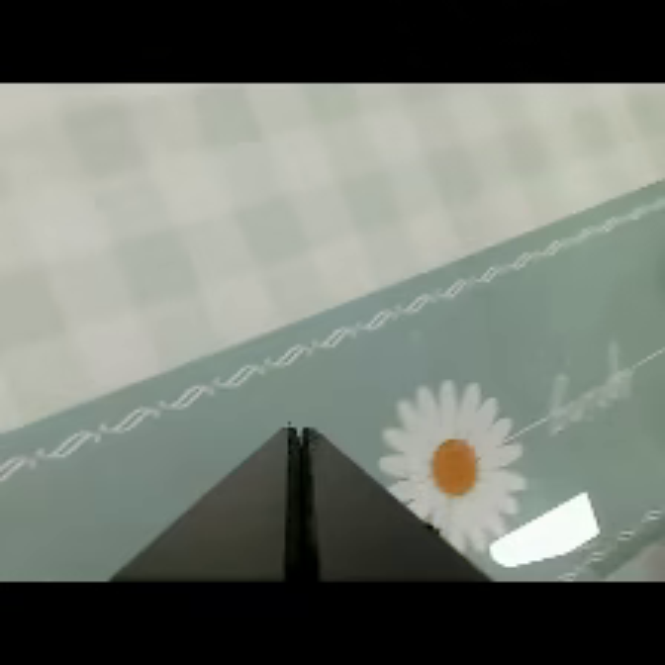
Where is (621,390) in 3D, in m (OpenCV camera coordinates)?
(0.252, 0.037, 0.576)

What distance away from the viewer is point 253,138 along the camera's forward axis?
0.453m

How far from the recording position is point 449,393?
495mm

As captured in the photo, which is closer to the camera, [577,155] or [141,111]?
[141,111]

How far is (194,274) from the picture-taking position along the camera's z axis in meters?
0.420

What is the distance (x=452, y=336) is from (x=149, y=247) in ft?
0.721

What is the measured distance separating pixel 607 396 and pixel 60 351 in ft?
1.363

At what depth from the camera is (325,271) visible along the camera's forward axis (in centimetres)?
46.3

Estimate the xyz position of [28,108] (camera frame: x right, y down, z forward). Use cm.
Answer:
(-15.4, -12.9, 39.0)

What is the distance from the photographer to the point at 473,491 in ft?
1.624

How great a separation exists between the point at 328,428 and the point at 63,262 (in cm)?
18.5

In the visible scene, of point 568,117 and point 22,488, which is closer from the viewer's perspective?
point 22,488

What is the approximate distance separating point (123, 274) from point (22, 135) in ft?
0.299

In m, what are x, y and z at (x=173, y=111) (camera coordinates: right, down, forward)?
(-0.082, -0.141, 0.430)

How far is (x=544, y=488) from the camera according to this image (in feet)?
1.725

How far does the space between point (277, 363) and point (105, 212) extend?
0.134 metres

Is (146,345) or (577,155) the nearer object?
(146,345)

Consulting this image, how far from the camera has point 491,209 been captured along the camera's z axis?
0.537 metres

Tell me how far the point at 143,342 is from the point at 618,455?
38.7 centimetres

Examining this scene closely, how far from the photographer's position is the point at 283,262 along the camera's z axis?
450 millimetres

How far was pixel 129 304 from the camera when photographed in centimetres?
40.0
